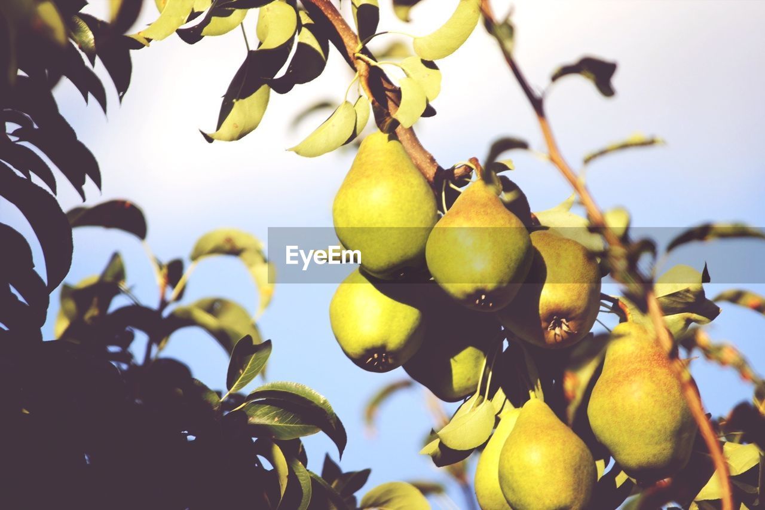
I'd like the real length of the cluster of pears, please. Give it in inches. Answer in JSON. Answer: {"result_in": 10.3}
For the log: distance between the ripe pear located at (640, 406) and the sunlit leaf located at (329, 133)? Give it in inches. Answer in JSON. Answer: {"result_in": 10.2}
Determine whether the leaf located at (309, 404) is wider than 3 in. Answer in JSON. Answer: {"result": false}
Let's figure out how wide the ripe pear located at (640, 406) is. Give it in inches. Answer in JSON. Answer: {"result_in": 2.2}
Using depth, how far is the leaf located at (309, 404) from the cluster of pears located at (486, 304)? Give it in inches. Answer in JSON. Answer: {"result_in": 5.4}
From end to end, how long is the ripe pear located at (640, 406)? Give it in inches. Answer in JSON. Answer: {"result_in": 3.7}
